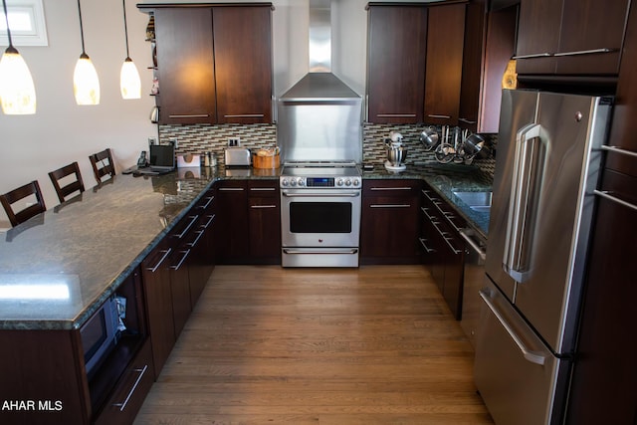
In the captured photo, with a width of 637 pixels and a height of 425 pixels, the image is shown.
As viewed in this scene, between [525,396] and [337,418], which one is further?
[337,418]

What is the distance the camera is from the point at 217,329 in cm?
356

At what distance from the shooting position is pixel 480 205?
382cm

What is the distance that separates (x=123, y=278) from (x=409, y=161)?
3.49 meters

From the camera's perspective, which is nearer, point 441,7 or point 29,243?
point 29,243

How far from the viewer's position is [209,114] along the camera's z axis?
4.63m

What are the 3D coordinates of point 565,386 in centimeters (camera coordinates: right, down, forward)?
(96, 68, 189)

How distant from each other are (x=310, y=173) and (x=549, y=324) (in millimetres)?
2941

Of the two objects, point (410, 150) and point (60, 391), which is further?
point (410, 150)

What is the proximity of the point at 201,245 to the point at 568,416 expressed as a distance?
288 cm

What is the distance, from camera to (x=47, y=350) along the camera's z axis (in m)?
1.83

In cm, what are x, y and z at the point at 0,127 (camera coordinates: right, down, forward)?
(-334, -89, 512)

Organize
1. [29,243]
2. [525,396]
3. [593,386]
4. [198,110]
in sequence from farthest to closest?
[198,110] → [29,243] → [525,396] → [593,386]

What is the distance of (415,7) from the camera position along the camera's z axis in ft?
14.3

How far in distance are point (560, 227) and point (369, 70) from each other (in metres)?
3.08

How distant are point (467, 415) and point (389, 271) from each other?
2058 mm

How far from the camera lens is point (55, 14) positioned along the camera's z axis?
15.7ft

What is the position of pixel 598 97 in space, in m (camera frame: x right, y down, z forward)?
(0.91, -0.38, 1.59)

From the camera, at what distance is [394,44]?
4469 mm

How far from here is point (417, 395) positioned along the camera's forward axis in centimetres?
282

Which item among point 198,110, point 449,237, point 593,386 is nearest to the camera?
point 593,386

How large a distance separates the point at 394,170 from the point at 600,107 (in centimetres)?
299

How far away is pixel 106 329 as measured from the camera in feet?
7.74
